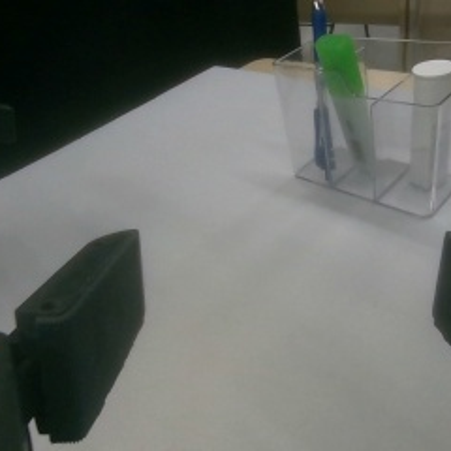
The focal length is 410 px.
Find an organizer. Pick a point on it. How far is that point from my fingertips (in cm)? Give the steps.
Where the fingertips would meet: pixel (283, 249), depth: about 11.2 cm
Organizer: pixel (376, 141), depth: about 27.8 cm
Ahead = object depth - fingertip depth = 27.8 - 11.2 = 16.6 cm
Right of the fingertips: about 7.7 cm
Down from the fingertips: about -6.3 cm
Distance = sqrt(ahead^2 + right^2 + down^2) = sqrt(16.6^2 + 7.7^2 + (-6.3)^2) = 19.4 cm
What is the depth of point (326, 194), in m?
0.338
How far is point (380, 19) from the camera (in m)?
1.752
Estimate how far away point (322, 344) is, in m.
0.230
